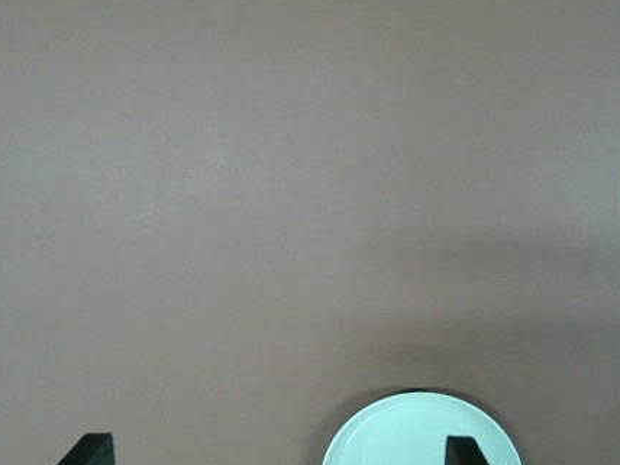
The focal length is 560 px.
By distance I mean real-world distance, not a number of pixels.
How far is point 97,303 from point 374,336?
271 mm

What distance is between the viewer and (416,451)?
0.534 m

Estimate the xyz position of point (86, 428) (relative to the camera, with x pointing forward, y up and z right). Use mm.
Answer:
(575, -204, -233)

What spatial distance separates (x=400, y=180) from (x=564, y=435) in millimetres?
292

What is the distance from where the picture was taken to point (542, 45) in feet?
1.693

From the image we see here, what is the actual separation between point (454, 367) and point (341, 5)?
1.166ft

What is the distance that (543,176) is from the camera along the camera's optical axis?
0.519m

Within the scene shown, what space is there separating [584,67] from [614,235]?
6.17 inches

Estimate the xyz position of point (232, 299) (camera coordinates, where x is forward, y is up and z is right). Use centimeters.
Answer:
(53.9, -6.5, -7.5)

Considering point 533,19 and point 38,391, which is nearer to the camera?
point 533,19

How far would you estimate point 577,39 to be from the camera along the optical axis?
0.515 metres

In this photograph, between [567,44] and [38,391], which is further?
[38,391]

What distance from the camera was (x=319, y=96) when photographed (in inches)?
20.73

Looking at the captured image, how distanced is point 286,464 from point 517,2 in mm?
490

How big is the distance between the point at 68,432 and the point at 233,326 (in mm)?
214

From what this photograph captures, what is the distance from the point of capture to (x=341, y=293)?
0.534 m

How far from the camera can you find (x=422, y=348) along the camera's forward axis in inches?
21.03

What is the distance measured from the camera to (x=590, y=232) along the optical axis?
51.8 cm

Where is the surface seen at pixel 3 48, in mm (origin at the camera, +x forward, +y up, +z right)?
(539, 174, -290)

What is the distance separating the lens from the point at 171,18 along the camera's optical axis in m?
0.530
